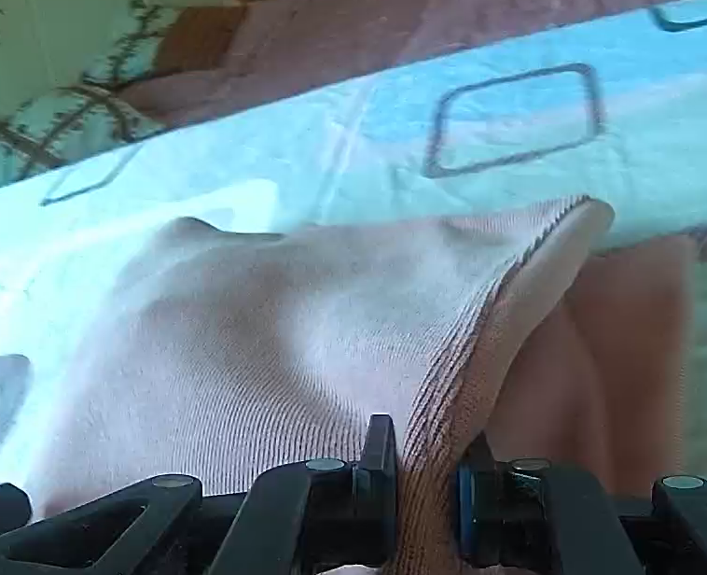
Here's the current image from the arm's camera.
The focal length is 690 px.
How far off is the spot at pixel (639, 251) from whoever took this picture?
Looks like 10 in.
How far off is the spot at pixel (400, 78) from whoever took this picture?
Looks like 20 in.
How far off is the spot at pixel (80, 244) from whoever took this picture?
Looks like 20 in.
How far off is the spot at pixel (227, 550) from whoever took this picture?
Looks like 3 in.
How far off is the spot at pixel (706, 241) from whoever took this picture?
Looks like 10 in.
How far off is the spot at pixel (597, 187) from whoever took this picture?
Looks like 13 in.
